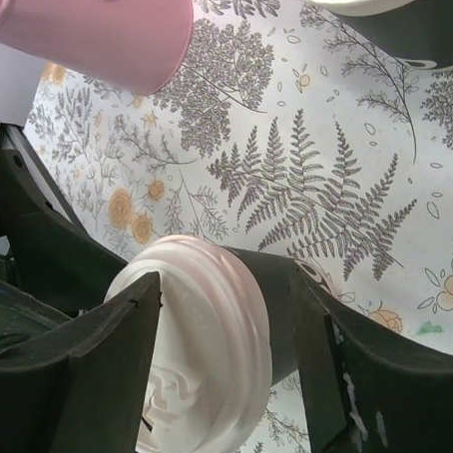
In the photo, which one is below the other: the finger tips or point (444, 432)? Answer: Point (444, 432).
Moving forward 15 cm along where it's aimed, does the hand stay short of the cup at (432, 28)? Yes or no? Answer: No.
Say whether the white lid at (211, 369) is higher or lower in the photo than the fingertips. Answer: Lower.
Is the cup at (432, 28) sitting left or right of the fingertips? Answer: Right.
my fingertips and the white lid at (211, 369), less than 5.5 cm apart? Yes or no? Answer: Yes.
